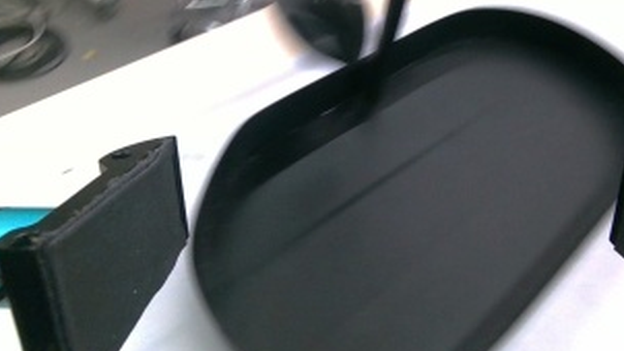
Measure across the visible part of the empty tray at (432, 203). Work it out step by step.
True size ≈ 16.0 cm
Edges: (297, 92), (534, 298)
Apparent size = sqrt((534 - 297)^2 + (298 - 92)^2) = 314 px
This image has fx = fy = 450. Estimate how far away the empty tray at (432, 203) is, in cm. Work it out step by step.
Depth = focal length * true size / apparent size = 450 * 16.0 / 314 = 22.9 cm
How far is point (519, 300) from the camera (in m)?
0.212
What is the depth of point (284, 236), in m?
0.224
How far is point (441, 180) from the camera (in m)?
0.256
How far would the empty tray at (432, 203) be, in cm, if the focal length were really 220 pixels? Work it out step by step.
Depth = focal length * true size / apparent size = 220 * 16.0 / 314 = 11.2 cm
